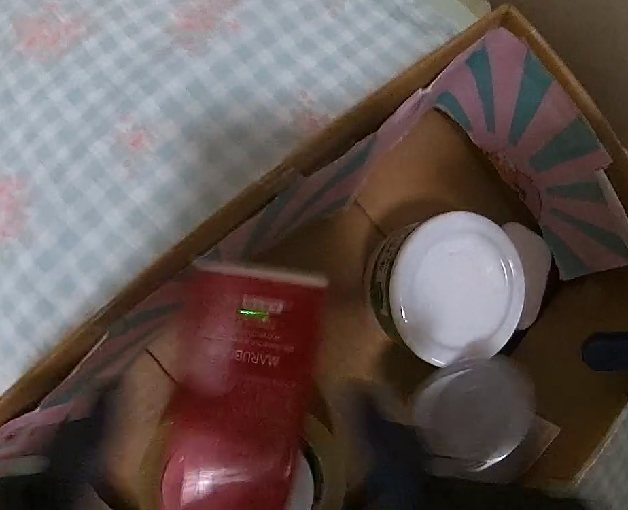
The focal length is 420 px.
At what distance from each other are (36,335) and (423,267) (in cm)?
19.5

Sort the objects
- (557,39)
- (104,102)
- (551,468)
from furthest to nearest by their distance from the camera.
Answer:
(557,39)
(104,102)
(551,468)

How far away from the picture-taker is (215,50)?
8.52 inches

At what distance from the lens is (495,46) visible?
0.16m

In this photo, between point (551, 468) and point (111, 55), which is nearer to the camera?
point (551, 468)

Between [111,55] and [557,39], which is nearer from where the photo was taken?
[111,55]

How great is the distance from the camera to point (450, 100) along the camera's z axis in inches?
8.38

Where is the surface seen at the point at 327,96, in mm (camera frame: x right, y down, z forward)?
(10, -89, 225)

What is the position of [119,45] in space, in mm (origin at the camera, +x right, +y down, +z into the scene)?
(-110, -129, 208)

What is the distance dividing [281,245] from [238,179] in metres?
0.04

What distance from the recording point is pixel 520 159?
0.661 feet

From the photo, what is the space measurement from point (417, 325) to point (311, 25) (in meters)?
0.18

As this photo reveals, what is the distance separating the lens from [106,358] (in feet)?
0.43

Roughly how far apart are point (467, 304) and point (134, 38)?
0.23 m

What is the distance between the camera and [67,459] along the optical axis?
0.228 feet

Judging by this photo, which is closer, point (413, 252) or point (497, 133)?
point (413, 252)

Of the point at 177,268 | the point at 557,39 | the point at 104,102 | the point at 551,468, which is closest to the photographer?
the point at 177,268

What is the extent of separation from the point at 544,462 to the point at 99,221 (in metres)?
0.24

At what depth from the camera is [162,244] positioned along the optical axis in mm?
202

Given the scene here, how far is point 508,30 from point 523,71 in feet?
0.07

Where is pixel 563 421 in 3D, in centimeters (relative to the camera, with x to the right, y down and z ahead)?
(11.5, 6.9, 15.2)

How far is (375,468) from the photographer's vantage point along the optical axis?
0.08 meters

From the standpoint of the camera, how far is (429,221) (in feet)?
0.56
